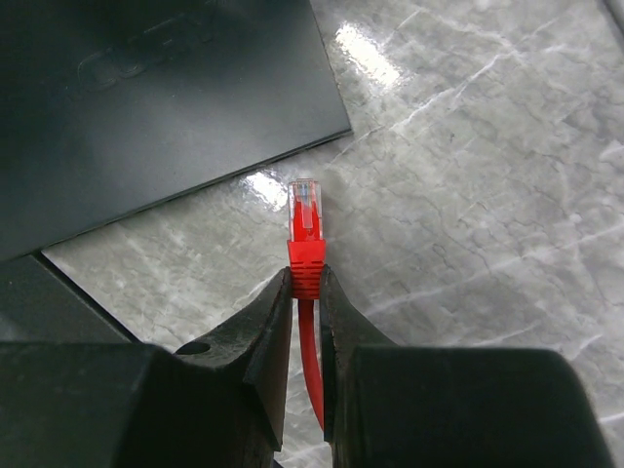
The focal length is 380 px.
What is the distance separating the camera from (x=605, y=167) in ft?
0.47

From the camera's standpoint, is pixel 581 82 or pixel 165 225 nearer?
pixel 581 82

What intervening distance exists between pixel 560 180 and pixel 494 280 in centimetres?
4.6

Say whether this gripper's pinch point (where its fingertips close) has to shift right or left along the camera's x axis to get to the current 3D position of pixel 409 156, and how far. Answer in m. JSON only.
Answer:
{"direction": "right", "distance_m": 0.041}

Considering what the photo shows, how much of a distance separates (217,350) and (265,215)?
0.10m

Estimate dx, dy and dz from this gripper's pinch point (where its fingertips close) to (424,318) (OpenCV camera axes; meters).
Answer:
(0.050, 0.018, 0.015)

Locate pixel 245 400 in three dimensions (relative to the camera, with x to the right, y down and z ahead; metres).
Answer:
(-0.012, 0.027, 0.061)

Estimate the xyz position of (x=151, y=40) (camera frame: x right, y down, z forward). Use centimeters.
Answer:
(-5.8, -6.6, 13.1)

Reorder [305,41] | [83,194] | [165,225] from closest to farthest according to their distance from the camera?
1. [305,41]
2. [83,194]
3. [165,225]

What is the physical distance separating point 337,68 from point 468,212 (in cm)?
7.7

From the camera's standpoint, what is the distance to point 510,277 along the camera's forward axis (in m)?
0.16

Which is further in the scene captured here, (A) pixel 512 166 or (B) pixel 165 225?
(B) pixel 165 225

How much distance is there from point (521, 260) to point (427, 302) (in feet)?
0.14

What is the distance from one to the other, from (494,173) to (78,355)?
150 millimetres

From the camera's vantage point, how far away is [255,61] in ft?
0.42

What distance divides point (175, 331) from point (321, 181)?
0.10m

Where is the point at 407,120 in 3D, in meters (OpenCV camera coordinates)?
(0.034, -0.044, 0.149)

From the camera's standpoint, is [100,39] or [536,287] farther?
[536,287]

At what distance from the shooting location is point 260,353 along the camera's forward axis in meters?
0.07

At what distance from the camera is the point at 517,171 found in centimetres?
14.8

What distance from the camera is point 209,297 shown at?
17.5cm

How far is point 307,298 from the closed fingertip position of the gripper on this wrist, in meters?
0.008

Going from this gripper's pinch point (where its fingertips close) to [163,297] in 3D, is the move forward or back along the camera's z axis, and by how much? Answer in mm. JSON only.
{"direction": "forward", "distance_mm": 28}

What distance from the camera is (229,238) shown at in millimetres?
168

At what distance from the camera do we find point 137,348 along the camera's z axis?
3.4 cm

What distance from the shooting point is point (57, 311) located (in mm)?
183

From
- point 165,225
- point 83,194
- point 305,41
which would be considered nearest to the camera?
point 305,41
